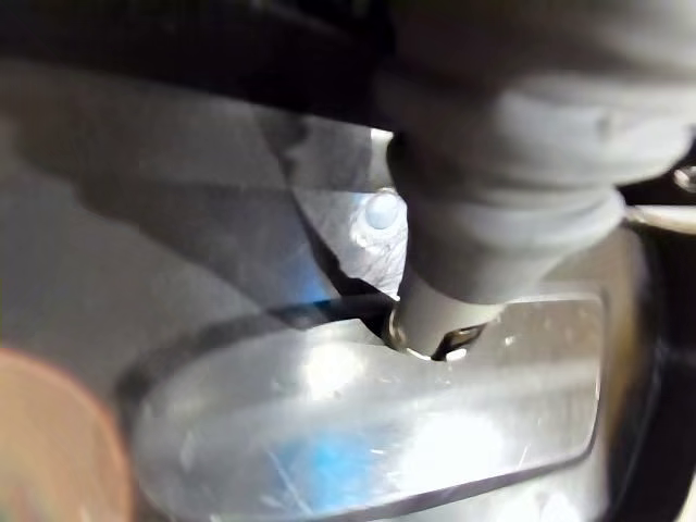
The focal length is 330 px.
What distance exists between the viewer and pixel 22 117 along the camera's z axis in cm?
9.2

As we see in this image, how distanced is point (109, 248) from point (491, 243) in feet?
0.367

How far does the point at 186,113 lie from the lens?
0.347ft

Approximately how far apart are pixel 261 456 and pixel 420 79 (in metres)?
0.129

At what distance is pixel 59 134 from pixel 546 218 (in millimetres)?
132

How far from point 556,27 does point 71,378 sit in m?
0.162

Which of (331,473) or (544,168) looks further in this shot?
(331,473)

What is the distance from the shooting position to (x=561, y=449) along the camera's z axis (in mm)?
167

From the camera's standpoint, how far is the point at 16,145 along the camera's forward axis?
0.092 m

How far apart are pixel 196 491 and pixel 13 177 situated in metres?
0.126

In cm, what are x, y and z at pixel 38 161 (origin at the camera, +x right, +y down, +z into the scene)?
(-9.2, -3.2, 9.5)

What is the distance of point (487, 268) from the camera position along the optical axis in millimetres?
73

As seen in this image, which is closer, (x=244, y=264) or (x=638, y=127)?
(x=638, y=127)

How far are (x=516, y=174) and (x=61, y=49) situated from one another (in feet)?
0.411

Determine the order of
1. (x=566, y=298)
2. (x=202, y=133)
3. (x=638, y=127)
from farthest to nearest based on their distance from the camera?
(x=566, y=298), (x=202, y=133), (x=638, y=127)

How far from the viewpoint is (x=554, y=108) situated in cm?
7.5

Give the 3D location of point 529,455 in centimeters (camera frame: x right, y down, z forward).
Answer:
(8.3, 8.8, 15.9)

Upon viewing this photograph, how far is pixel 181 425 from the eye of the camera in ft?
0.391

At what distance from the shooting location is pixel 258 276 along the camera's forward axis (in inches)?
4.64

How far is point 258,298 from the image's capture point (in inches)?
4.67

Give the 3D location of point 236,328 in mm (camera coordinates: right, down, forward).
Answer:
(-43, 21, 118)

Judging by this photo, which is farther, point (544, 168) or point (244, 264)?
point (244, 264)

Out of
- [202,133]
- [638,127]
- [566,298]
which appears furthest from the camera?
[566,298]
